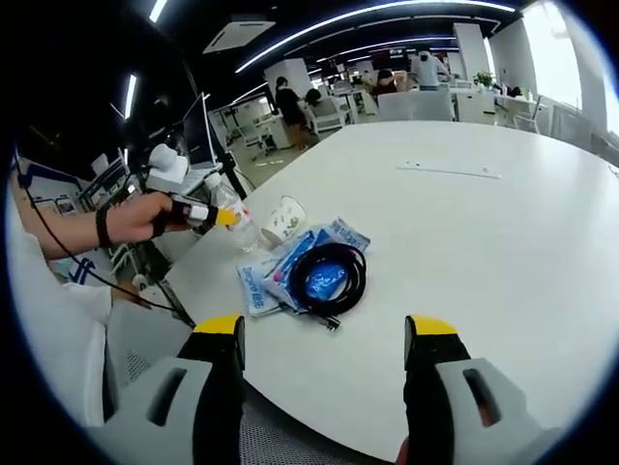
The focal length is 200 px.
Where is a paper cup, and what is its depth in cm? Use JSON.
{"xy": [284, 222], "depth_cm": 37.7}
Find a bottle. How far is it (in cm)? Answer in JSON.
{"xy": [224, 198], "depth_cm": 34.7}
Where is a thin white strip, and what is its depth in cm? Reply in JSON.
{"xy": [252, 60], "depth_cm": 352.9}
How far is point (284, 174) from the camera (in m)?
0.72
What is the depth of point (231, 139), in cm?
434.8
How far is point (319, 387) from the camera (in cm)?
17.7
